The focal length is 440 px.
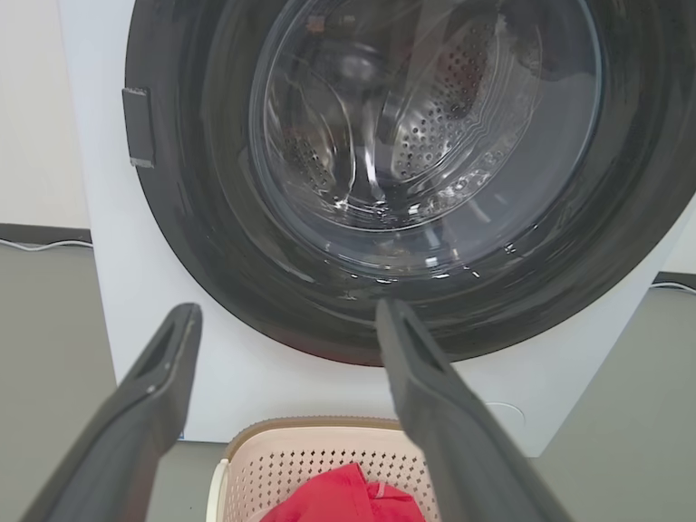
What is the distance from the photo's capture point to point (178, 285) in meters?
0.498

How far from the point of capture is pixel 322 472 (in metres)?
0.573

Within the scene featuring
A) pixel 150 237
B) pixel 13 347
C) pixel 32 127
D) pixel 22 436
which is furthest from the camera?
pixel 32 127

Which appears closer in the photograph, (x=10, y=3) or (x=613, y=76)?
(x=613, y=76)

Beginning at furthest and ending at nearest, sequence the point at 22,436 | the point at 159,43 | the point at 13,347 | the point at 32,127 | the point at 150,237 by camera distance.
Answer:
the point at 32,127, the point at 13,347, the point at 22,436, the point at 150,237, the point at 159,43

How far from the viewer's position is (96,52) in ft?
1.259

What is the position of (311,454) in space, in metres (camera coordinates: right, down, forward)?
(-0.046, 0.247, 0.556)

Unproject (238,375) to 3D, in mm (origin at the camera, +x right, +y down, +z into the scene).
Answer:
(-144, 152, 574)

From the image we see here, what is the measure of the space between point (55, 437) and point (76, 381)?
0.126 meters

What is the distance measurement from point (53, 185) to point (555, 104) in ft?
3.815

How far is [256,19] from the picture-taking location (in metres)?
0.375

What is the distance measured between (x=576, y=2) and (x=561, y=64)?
0.183 ft

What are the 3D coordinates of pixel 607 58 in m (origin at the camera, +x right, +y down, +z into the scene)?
(0.216, -0.169, 0.399)

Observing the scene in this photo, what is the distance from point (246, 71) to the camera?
1.309 ft

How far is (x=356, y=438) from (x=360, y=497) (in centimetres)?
7.1

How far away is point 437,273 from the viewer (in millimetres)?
515

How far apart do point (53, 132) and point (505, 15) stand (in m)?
1.063

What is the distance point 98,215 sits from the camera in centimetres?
45.0

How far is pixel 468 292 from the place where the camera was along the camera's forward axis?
50.6cm

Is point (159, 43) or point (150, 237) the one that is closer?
point (159, 43)

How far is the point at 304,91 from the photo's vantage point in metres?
0.435

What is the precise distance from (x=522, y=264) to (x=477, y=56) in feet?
0.696

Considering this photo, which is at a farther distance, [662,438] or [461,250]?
[662,438]
